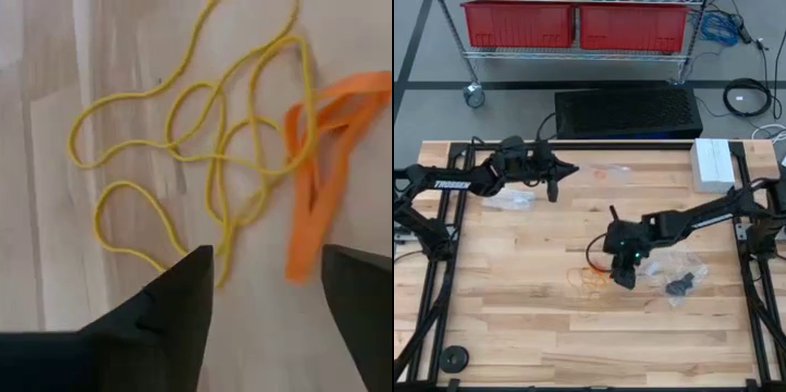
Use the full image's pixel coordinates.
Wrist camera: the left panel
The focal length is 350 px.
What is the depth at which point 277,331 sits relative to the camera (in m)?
0.14

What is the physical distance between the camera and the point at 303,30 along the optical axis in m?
0.15

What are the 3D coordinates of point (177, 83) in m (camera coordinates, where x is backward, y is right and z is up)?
(-0.177, -0.008, 0.056)

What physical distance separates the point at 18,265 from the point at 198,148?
140 millimetres

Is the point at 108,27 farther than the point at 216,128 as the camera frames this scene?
Yes

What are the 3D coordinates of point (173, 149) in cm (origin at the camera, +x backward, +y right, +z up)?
(-17.5, -1.0, 2.3)

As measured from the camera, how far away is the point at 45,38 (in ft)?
0.77

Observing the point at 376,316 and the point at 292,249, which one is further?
the point at 292,249

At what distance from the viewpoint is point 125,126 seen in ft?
0.63

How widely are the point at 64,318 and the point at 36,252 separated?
0.04 metres

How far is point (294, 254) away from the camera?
13.7 centimetres

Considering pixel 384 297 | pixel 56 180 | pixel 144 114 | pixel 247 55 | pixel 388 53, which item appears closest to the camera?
pixel 384 297

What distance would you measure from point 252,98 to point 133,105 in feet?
0.22

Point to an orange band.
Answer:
(330, 163)

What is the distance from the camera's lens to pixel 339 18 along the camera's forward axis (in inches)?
5.46

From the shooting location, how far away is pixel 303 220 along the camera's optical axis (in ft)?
0.44

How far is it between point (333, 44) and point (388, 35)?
2.1 cm

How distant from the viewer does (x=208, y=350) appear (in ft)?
0.51
